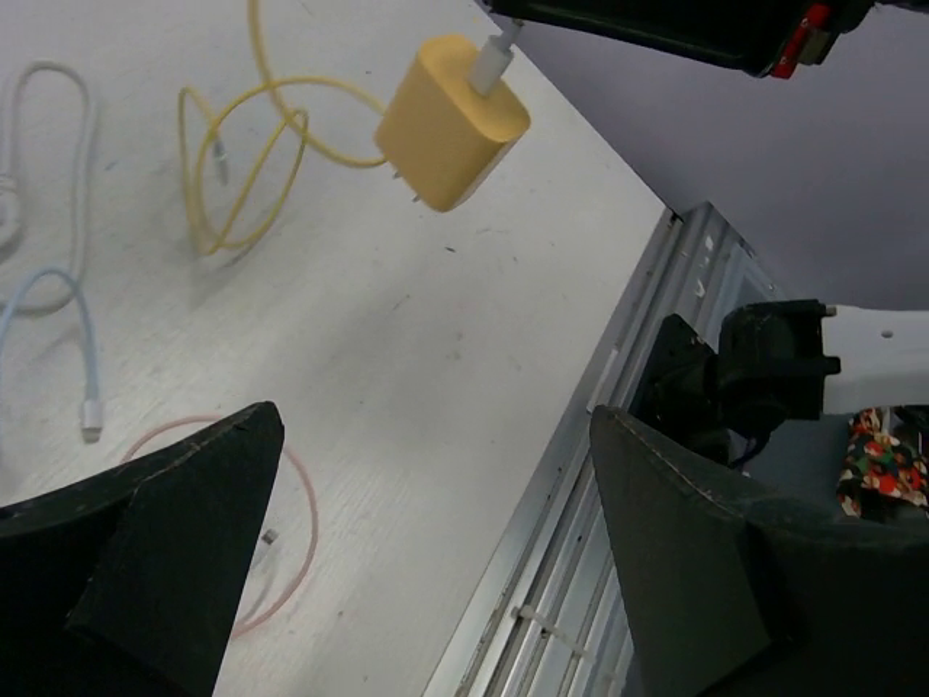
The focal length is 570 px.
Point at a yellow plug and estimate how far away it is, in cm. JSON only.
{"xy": [443, 134], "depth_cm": 19.7}
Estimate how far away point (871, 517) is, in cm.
62.0
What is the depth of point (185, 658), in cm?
10.0
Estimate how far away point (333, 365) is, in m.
0.368
